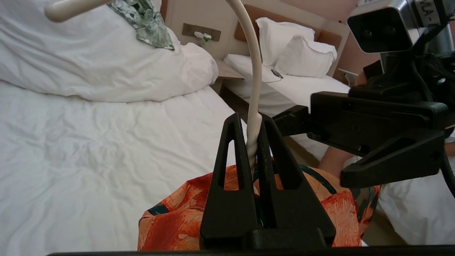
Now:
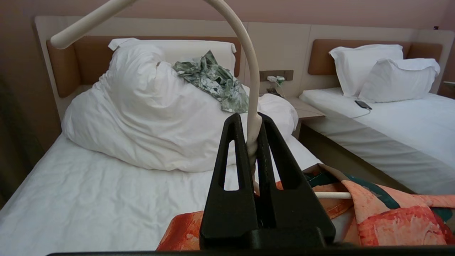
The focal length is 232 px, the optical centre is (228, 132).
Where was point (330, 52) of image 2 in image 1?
[256, 20]
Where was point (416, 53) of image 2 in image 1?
[323, 39]
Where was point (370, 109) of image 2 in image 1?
[281, 78]
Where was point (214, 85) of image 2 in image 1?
[131, 10]
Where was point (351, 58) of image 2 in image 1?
[273, 30]
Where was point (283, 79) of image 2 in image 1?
[209, 38]
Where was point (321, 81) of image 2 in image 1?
[245, 47]
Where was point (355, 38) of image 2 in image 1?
[280, 13]
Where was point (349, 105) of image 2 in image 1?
[266, 72]
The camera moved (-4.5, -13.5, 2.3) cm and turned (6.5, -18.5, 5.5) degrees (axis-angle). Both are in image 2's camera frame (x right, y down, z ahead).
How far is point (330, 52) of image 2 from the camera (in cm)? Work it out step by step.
Same point in image 1: (256, 20)
Lens distortion: small
Without the rotation = (256, 20) rotated by (-6.5, 18.5, -5.5) degrees = (324, 37)
Shift in y = 37 - 52 = -15 px
Pixels from centre = 37 - 132 = -95 px
Depth = (focal length * move down - pixels from centre * move ahead) / shift = (232 * (-13.5) - (-95) * 2.3) / (-15) = (-3132 - (-218.5)) / (-15) = -2913.5 / (-15) = 194.2 cm
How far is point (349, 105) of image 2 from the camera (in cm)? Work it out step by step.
Same point in image 1: (266, 72)
Lens distortion: small
Without the rotation = (266, 72) rotated by (-6.5, 18.5, -5.5) degrees = (343, 87)
Shift in y = 87 - 105 = -18 px
Pixels from centre = 87 - 132 = -45 px
Depth = (focal length * move down - pixels from centre * move ahead) / shift = (232 * (-13.5) - (-45) * 2.3) / (-18) = (-3132 - (-103.5)) / (-18) = -3028.5 / (-18) = 168.2 cm
